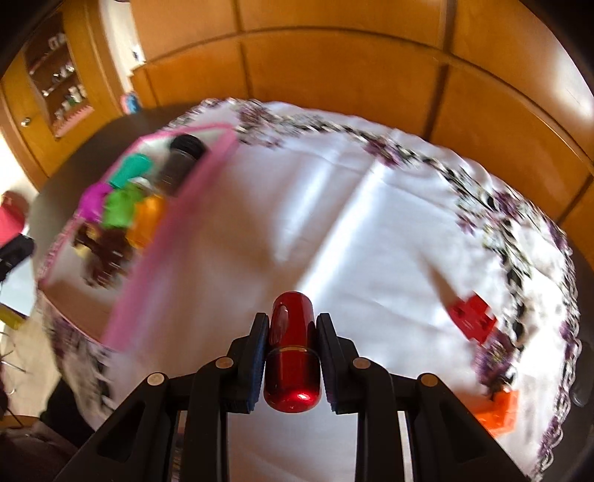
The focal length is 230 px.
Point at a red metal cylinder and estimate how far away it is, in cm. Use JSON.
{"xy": [291, 373], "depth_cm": 8.6}
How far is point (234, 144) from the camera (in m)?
0.277
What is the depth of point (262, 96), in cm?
40.4
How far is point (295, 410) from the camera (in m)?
0.084
